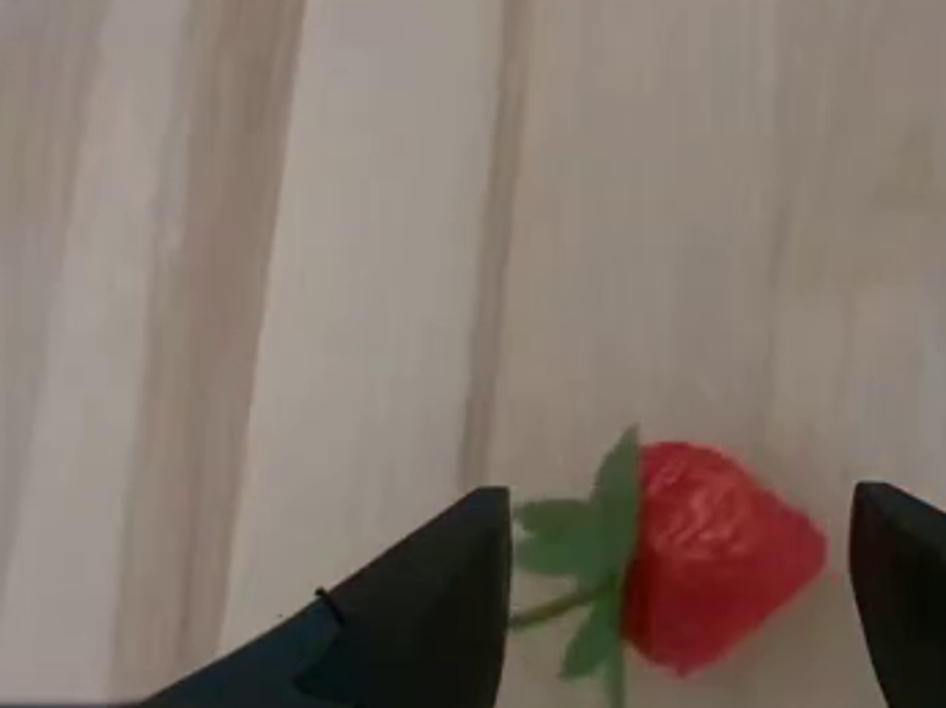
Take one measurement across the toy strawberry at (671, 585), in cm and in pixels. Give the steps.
Physical size ~ 2.8 cm
Edge pixels: (590, 495), (727, 648)
Size in the image = sqrt((727 - 590)**2 + (648 - 495)**2) = 205 px
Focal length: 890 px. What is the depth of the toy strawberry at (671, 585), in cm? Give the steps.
Depth = focal length * physical size / size in the image = 890 * 2.8 / 205 = 12.2 cm
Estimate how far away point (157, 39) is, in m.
0.182
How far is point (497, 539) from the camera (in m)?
0.091
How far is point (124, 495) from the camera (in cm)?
16.5
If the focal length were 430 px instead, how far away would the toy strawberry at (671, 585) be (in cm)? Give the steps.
Depth = focal length * physical size / size in the image = 430 * 2.8 / 205 = 5.9 cm
